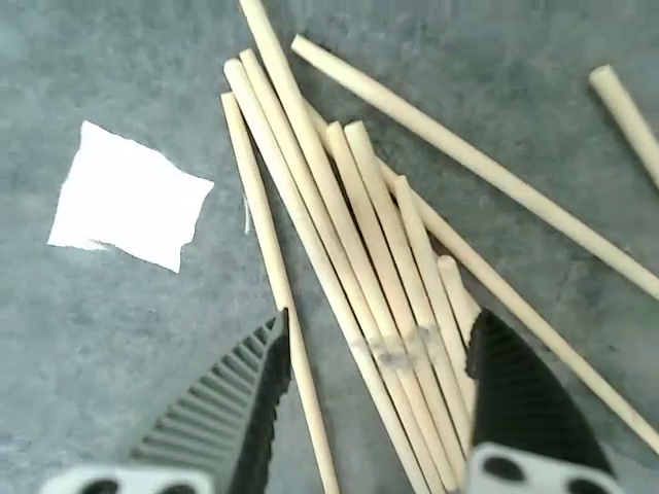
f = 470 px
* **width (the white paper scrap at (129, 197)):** 0.037 metres
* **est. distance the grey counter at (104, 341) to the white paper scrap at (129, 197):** 0.057 metres
